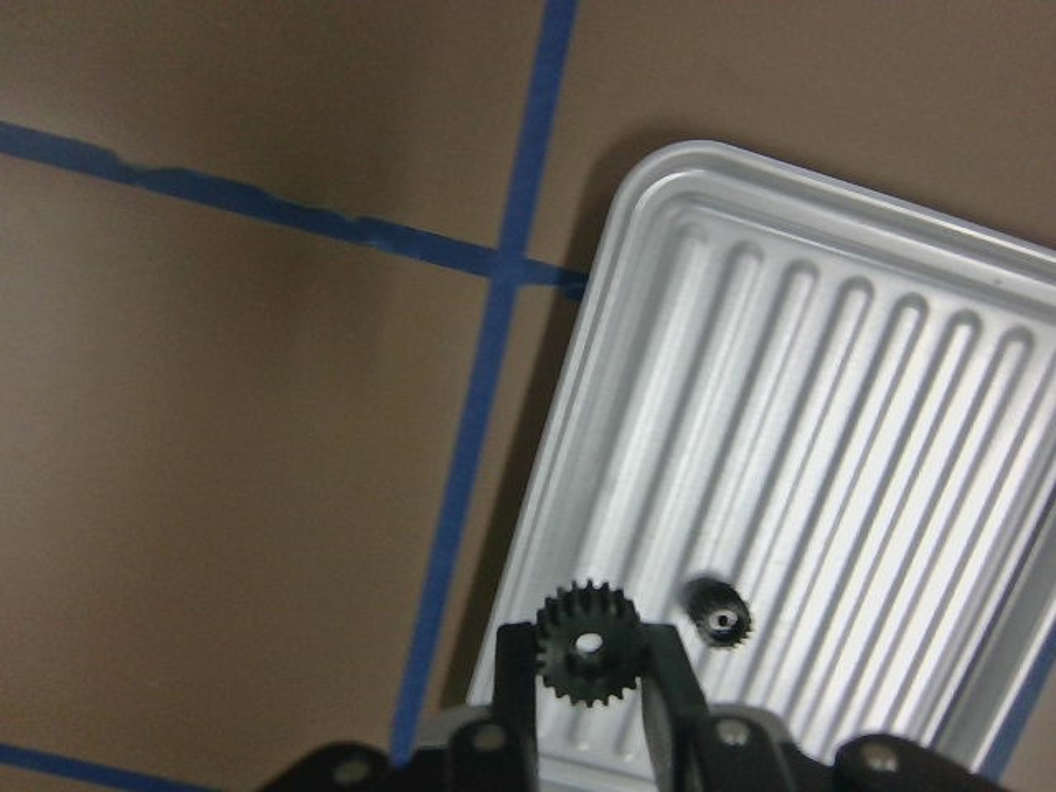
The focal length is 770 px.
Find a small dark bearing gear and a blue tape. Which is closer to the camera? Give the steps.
Small dark bearing gear: pixel (588, 627), depth ≈ 14.6 cm
Blue tape: pixel (20, 758), depth ≈ 31.0 cm
Compare the depths: 14.6 < 31.0
Closer: small dark bearing gear
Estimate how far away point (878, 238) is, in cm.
25.6
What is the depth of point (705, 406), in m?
0.270
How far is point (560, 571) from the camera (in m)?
0.284
